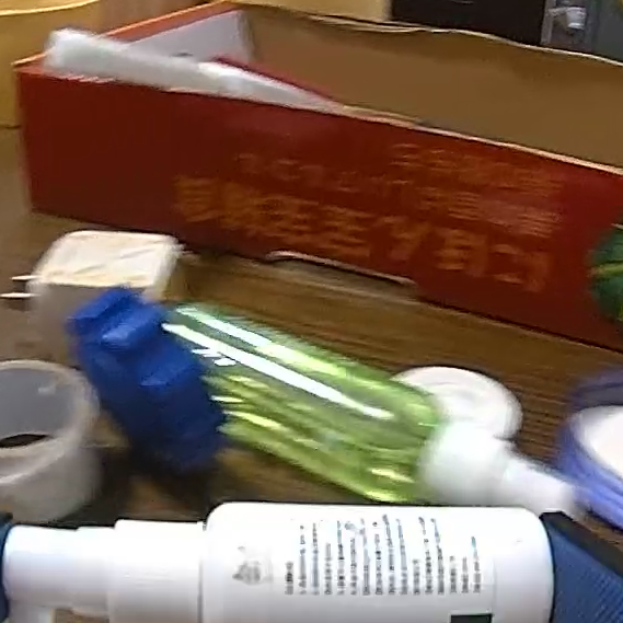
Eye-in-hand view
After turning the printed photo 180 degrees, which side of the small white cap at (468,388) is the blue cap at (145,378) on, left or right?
right
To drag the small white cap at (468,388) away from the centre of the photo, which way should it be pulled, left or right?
right
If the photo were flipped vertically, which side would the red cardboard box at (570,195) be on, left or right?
right
